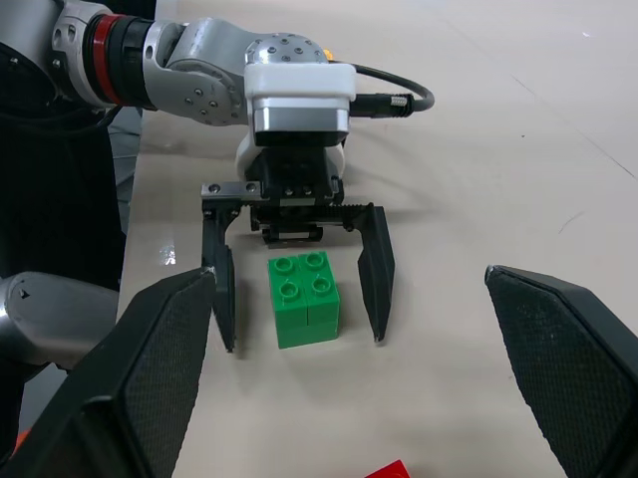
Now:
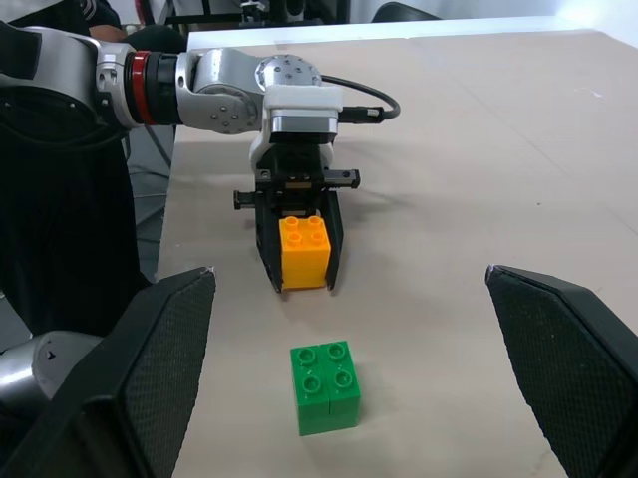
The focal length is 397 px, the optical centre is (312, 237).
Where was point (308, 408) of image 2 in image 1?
[285, 316]
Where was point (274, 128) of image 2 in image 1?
moved
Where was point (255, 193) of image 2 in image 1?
moved
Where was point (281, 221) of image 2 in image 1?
moved
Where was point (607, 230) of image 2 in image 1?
[590, 159]
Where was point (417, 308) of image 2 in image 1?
[398, 230]
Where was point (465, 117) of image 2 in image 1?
[450, 53]
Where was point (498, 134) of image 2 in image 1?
[484, 70]
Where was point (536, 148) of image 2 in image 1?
[522, 84]
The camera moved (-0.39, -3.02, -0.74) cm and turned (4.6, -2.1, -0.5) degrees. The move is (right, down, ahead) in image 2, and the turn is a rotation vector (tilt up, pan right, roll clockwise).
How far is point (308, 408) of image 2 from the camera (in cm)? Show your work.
Same point in image 1: (285, 316)
Lens distortion: small
With the camera's turn undone = (285, 316) rotated by (-4.6, 2.1, 0.5) degrees = (298, 349)
Parallax in y = 349 - 408 = -59 px
Pixels from centre = 349 - 237 = 112 px
Depth = (focal length * move down - pixels from centre * move ahead) / parallax = (397 * (-3.02) - 112 * (-0.74)) / (-59) = (-1198.94 - (-82.88)) / (-59) = -1116.06 / (-59) = 18.9 cm
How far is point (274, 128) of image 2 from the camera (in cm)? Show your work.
Same point in image 1: it moved, so can't triangulate
Depth by eye: about 24.5 cm
